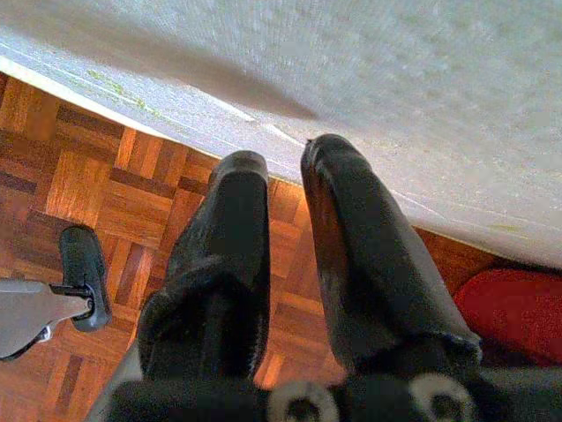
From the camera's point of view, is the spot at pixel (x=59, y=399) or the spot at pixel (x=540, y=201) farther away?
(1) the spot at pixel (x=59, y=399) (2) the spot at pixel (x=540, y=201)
(1)
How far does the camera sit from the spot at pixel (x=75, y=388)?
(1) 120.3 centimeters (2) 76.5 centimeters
(2)
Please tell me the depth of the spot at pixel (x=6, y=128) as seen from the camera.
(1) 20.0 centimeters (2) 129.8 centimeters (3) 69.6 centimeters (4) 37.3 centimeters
(3)
